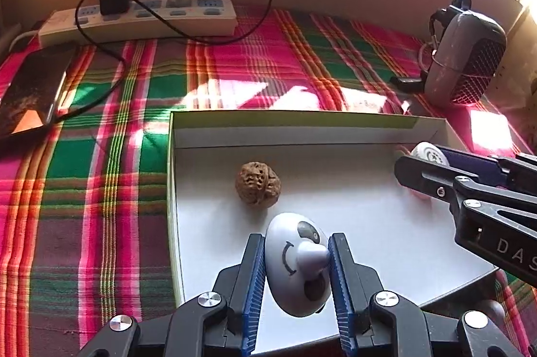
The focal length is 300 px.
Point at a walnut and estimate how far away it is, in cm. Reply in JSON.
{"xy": [256, 184], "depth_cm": 17.2}
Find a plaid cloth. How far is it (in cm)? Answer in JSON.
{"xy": [64, 247], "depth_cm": 13.4}
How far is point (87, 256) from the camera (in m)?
0.137
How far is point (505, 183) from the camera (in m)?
0.143
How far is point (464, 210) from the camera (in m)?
0.103
